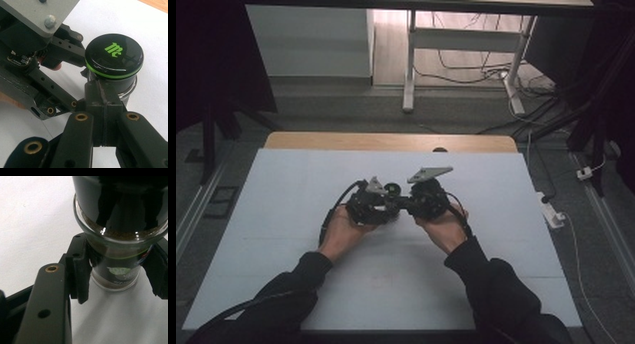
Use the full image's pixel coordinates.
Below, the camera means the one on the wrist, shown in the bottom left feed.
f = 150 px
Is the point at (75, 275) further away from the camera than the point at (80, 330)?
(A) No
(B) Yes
(A) No
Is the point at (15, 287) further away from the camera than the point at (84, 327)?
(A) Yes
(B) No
(A) Yes
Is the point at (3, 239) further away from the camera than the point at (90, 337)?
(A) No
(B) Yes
(B) Yes
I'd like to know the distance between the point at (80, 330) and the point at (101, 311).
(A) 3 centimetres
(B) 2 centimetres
(B) 2 centimetres
